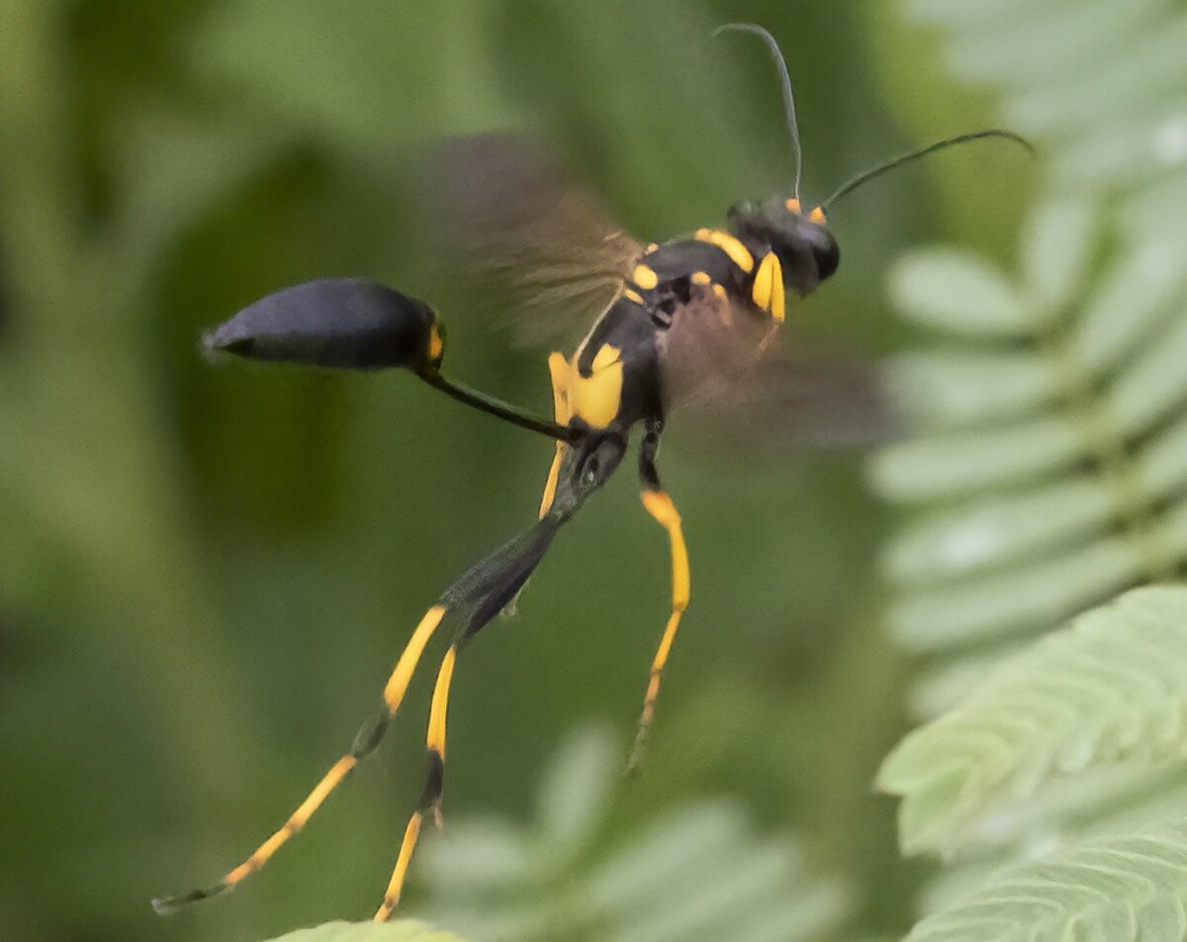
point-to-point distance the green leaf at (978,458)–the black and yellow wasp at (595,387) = 0.8 inches
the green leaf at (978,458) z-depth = 2.9 inches
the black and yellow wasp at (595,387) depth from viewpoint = 2.3 inches
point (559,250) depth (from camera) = 2.5 inches
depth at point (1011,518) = 2.8 inches
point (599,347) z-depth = 2.3 inches
